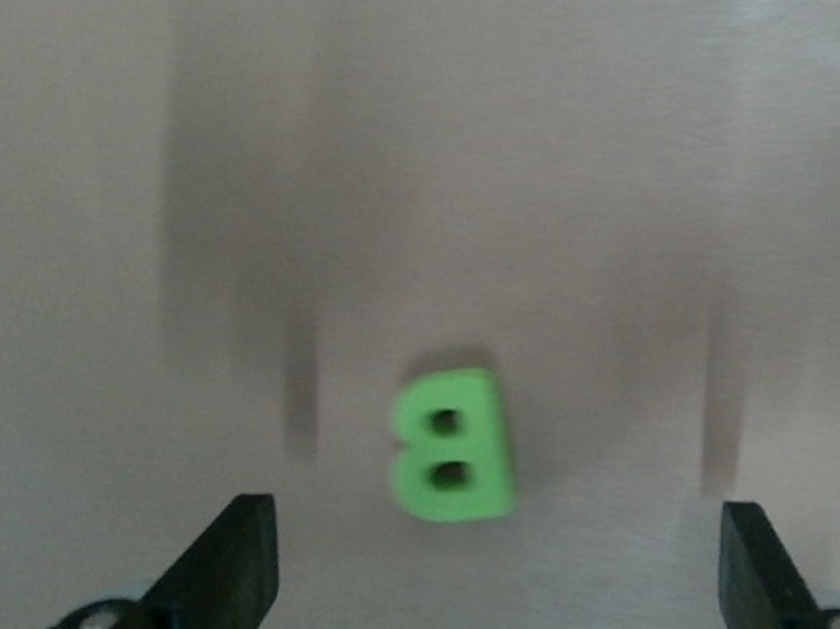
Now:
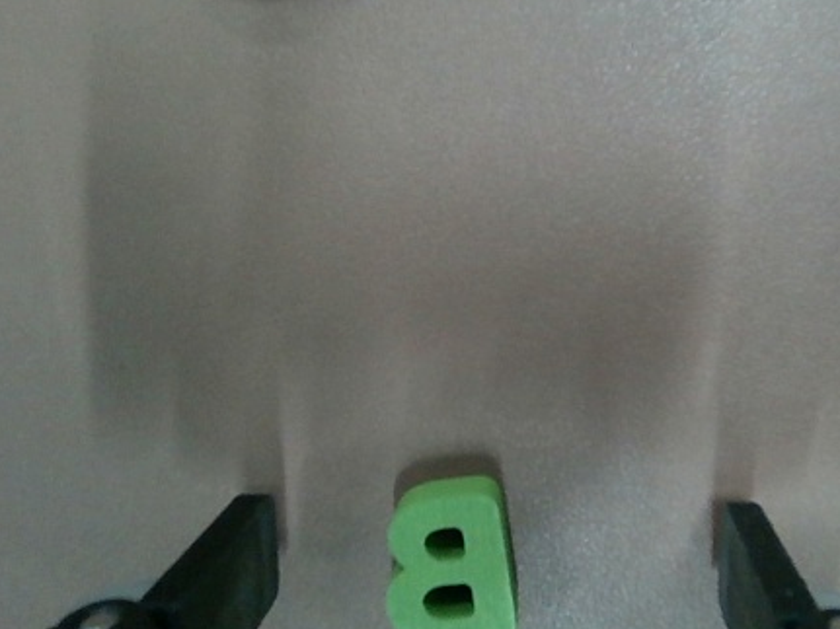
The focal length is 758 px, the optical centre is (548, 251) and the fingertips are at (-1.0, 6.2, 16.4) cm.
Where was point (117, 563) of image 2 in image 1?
[162, 475]
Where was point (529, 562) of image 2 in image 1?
[528, 448]
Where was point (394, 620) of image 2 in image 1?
[397, 493]
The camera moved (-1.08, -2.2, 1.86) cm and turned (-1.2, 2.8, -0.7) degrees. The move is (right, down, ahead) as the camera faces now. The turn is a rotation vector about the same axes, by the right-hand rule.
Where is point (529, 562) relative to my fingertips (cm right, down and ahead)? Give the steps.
Match in image 1: (528, 448)
Lens distortion: small
Without the rotation = (528, 448) rotated by (1.2, -2.8, 0.7) degrees = (489, 431)
Disparity in y = 431 - 562 = -131 px
Pixels from centre = 431 - 251 = 180 px
Depth = (focal length × move down - pixels from centre × move ahead) / disparity = (758 × (-2.2) - 180 × 1.86) / (-131) = (-1667.6 - 334.8) / (-131) = -2002.4 / (-131) = 15.3 cm
Right of the camera = (x - centre x) × depth / focal length = (529 - 548) × 15.3 / 758 = -0.4 cm
Down from the camera = (y - centre y) × depth / focal length = (562 - 251) × 15.3 / 758 = 6.3 cm
From the fingertips = (right, down, depth) - fingertips = (-0.4, 6.3, 15.3) - (-1.0, 6.2, 16.4) = (0.6, 0.1, -1.1) cm
If I closed now, would that point be between the fingertips? yes
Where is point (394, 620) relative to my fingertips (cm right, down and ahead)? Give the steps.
Match in image 1: (397, 493)
Lens distortion: small
Without the rotation = (397, 493) rotated by (1.2, -2.8, 0.7) degrees = (356, 476)
Disparity in y = 476 - 620 = -144 px
Pixels from centre = 476 - 251 = 225 px
Depth = (focal length × move down - pixels from centre × move ahead) / disparity = (758 × (-2.2) - 225 × 1.86) / (-144) = (-1667.6 - 418.5) / (-144) = -2086.1 / (-144) = 14.5 cm
Right of the camera = (x - centre x) × depth / focal length = (394 - 548) × 14.5 / 758 = -2.9 cm
Down from the camera = (y - centre y) × depth / focal length = (620 - 251) × 14.5 / 758 = 7.1 cm
From the fingertips = (right, down, depth) - fingertips = (-2.9, 7.1, 14.5) - (-1.0, 6.2, 16.4) = (-1.9, 0.9, -1.9) cm
If I closed now, would that point be between the fingertips? yes
